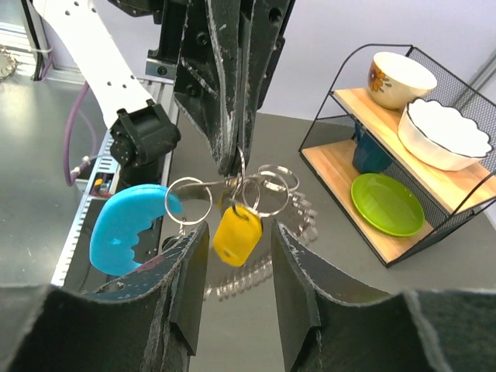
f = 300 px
What is the Euclidean distance from the gripper fingertips to the yellow tag located at (237, 233)? I need it in inches. Answer in JSON.
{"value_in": 0.1}
